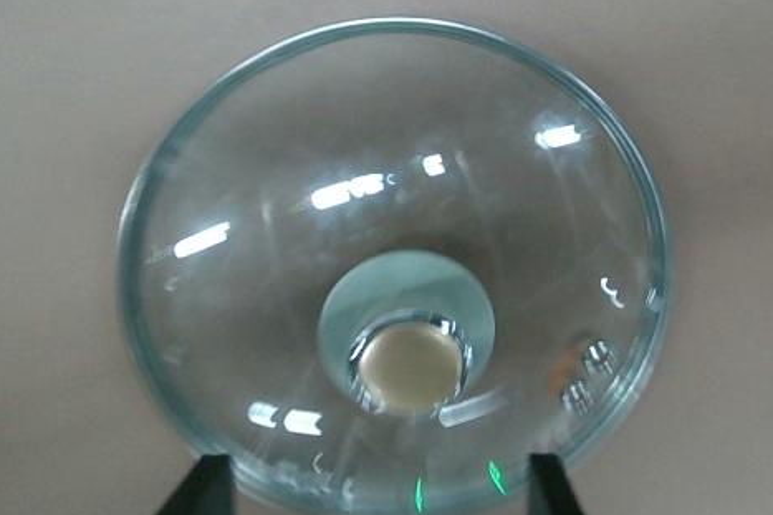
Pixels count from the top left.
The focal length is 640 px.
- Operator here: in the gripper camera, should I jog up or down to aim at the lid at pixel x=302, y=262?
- up
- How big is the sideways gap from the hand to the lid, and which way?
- 0.041 m to the left
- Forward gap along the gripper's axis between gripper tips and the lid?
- 0.118 m
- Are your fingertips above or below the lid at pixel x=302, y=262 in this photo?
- below
